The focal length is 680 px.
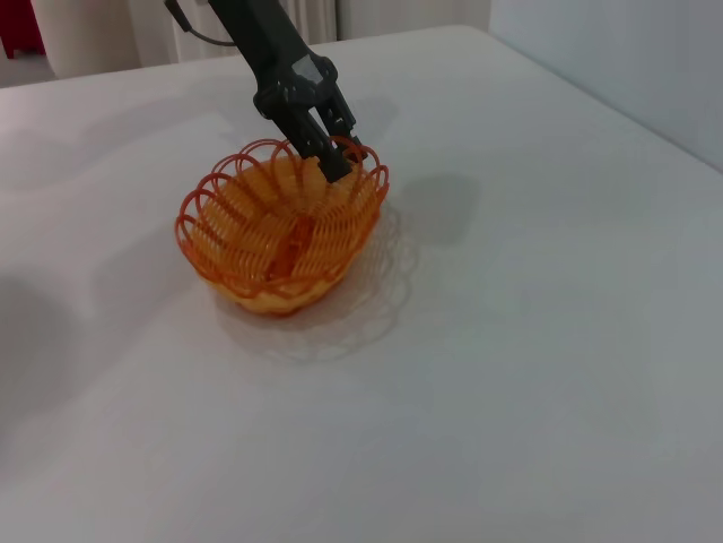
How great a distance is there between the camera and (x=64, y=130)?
61.4 centimetres

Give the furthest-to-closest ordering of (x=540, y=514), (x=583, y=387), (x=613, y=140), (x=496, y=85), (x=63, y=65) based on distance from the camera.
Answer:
1. (x=63, y=65)
2. (x=496, y=85)
3. (x=613, y=140)
4. (x=583, y=387)
5. (x=540, y=514)

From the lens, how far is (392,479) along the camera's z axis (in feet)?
1.01

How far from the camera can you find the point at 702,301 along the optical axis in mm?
405

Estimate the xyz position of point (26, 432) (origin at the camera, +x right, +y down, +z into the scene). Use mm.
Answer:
(-166, 77, 335)

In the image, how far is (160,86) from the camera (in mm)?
693

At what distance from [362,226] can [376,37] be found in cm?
45.0

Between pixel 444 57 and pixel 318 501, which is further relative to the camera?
pixel 444 57

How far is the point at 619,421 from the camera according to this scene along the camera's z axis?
0.33 metres

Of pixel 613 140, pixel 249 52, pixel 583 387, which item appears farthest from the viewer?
pixel 613 140

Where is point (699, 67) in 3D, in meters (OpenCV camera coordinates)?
(0.257, -0.160, 0.537)

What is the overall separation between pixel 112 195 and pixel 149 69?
0.27 m

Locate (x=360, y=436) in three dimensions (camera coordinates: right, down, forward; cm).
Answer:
(-0.4, 7.8, 32.9)

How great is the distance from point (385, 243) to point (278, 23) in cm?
15.3

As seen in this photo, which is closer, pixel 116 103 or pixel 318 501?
pixel 318 501

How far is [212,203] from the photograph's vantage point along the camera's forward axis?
0.47m

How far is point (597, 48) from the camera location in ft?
2.11

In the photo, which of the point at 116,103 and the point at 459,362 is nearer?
the point at 459,362

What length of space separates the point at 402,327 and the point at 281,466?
0.11 m

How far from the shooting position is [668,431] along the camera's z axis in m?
0.33

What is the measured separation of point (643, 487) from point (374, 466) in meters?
0.12

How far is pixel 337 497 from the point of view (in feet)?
0.99

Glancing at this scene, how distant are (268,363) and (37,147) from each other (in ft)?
1.15
